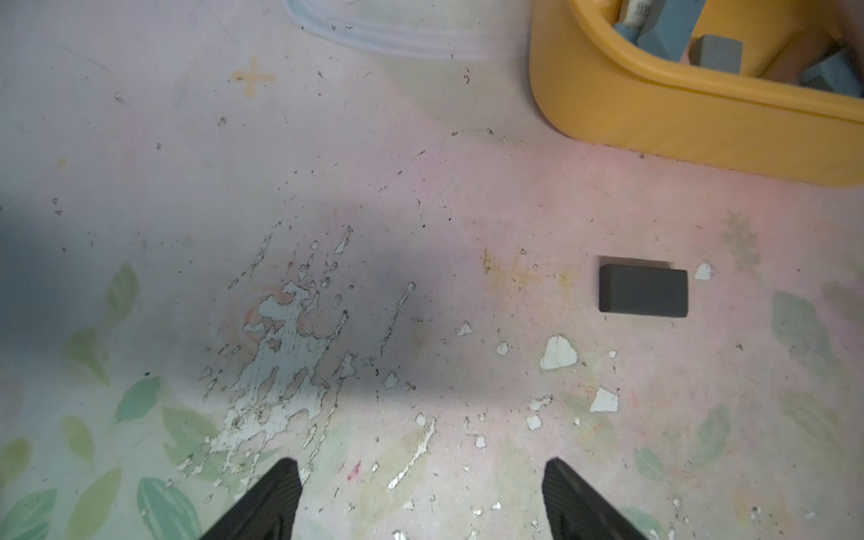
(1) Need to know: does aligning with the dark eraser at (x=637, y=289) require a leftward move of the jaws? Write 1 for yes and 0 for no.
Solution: 0
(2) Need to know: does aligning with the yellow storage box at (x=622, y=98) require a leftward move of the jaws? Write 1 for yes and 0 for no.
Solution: 0
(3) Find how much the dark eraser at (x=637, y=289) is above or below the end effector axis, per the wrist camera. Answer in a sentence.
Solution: That's 1.0 centimetres up, gripper frame.
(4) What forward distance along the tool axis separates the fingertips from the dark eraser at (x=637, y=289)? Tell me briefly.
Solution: Approximately 8.3 centimetres.
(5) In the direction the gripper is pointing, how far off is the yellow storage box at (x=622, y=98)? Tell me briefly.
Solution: 9.0 centimetres.
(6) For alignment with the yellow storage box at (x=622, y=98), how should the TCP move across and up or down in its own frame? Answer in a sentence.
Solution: You'd move 8.7 centimetres right and 9.6 centimetres up.
